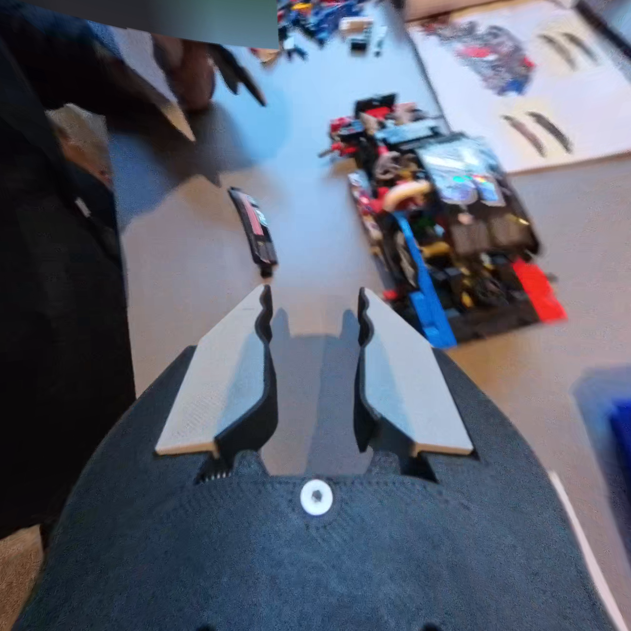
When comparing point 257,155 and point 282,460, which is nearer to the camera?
point 282,460

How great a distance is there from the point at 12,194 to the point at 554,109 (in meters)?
0.496

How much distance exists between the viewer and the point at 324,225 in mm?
251

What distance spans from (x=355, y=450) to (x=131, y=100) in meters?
0.433

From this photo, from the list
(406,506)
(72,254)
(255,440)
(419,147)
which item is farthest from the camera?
(72,254)

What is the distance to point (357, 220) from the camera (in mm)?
251

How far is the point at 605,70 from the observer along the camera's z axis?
287 millimetres

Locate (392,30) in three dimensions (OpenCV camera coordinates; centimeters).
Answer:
(9.6, -35.6, 33.1)

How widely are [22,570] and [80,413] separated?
42.36 inches

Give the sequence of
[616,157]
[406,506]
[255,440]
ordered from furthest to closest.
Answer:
[616,157] → [255,440] → [406,506]

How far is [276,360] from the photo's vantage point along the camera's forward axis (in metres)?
0.215

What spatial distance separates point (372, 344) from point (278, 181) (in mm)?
236

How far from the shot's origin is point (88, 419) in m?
0.227

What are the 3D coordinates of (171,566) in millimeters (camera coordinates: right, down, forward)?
(-23, 39, 41)

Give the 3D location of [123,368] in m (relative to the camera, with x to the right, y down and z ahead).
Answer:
(-0.175, 0.049, 0.241)

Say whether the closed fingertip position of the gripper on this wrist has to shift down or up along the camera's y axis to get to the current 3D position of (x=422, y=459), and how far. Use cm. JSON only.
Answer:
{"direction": "down", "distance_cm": 4.8}

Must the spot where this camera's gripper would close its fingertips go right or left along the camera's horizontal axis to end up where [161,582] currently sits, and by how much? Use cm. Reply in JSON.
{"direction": "left", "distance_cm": 2.3}

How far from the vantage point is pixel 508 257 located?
17.3 centimetres

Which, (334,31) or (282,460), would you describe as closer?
(282,460)

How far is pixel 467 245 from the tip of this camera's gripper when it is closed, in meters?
0.103

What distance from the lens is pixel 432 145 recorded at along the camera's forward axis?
0.186m

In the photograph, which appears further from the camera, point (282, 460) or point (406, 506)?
point (282, 460)

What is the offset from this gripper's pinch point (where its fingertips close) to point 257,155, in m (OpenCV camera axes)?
(-0.061, -0.156, 0.129)

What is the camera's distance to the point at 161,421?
67 mm

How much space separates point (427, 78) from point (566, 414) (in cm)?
36.2

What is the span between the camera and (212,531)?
1.78 inches

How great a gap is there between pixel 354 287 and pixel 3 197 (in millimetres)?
269
